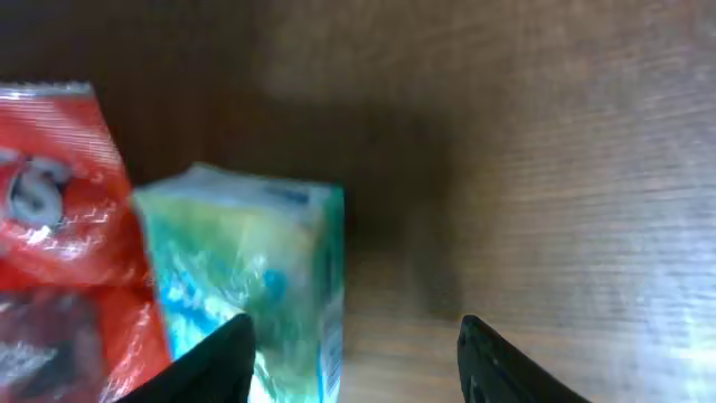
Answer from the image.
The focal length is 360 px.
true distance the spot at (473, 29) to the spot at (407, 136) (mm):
28
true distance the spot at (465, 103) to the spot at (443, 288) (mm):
52
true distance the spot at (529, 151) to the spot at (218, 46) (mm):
89
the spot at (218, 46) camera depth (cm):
10.5
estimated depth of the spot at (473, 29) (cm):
8.0
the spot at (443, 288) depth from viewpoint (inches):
4.1
